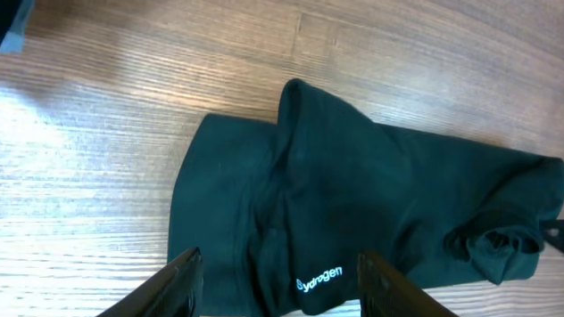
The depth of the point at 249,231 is 25 cm.
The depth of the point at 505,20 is 33 cm.
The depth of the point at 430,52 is 30 cm.
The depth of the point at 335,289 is 27 cm.
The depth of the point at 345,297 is 28 cm.
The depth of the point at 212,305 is 24 cm.
